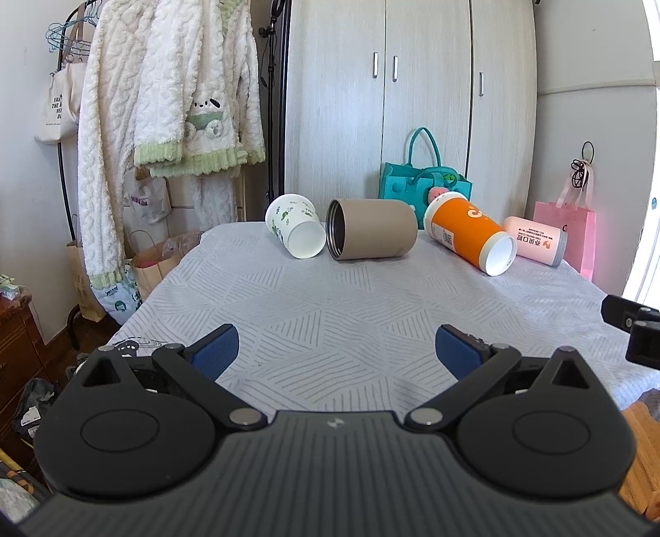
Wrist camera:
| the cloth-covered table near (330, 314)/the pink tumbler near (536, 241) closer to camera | the cloth-covered table |
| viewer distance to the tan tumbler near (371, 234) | 36 cm |
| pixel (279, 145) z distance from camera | 101 cm |
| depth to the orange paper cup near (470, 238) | 38 cm |
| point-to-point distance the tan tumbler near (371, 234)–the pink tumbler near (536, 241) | 27 cm |
